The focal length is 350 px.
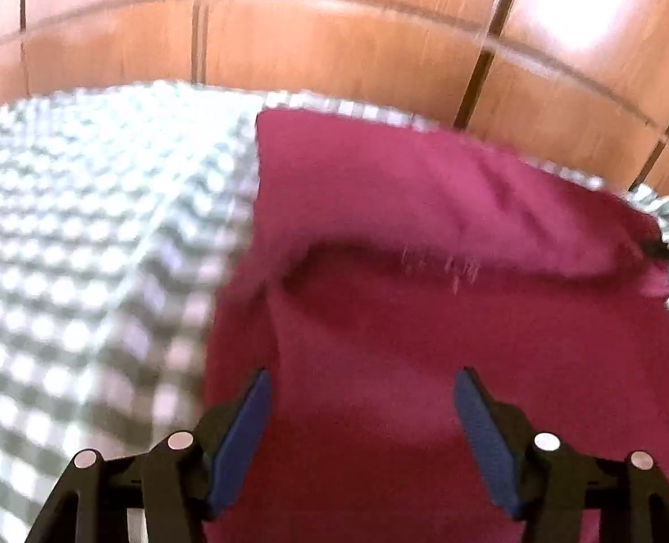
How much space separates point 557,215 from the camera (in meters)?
0.250

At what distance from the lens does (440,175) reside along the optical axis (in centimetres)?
24.3

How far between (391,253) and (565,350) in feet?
0.428

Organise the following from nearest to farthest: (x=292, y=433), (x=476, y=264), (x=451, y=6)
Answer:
(x=292, y=433), (x=476, y=264), (x=451, y=6)

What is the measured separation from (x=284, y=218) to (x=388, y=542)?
0.173 meters

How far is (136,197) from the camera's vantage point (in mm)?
243

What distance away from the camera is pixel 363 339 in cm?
17.2

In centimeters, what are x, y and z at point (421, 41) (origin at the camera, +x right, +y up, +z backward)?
(10.8, 30.7, -38.3)

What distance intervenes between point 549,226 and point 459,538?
0.745ft

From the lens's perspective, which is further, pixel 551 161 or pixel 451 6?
pixel 551 161

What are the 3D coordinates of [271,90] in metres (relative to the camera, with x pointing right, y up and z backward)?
(-0.092, 0.257, -0.448)

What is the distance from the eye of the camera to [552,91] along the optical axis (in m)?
0.398

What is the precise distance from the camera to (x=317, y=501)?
0.385 ft

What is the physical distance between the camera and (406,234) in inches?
8.27

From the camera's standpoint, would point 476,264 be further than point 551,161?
No

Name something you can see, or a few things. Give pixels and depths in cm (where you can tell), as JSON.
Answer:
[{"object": "magenta garment", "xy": [448, 361], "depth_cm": 16.9}, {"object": "green-and-white checked bedspread", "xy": [50, 259]}]

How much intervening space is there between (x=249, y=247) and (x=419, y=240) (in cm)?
10.6

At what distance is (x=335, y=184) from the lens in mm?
224
